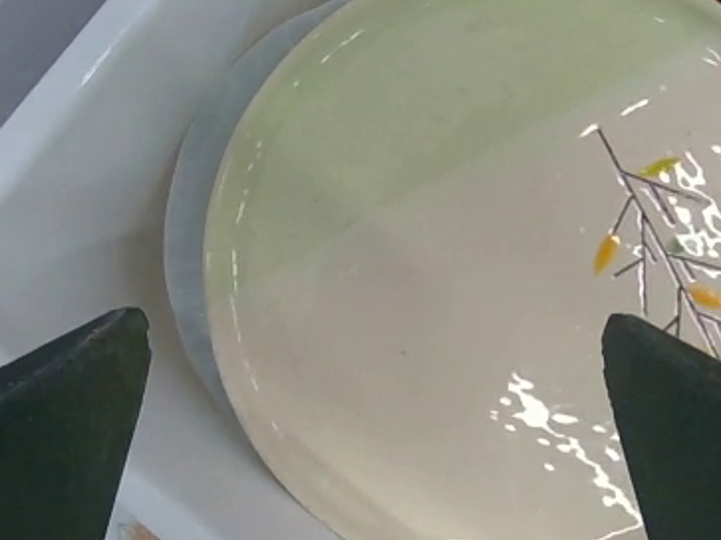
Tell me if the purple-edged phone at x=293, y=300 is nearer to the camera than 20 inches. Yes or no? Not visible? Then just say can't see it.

can't see it

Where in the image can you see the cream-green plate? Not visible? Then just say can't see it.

x=537, y=270

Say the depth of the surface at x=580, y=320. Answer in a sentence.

The surface at x=580, y=320 sits about 9.9 inches away.

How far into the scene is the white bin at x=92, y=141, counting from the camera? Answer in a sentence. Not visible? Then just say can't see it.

The depth is 9.3 inches.

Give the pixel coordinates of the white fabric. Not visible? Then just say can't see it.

can't see it

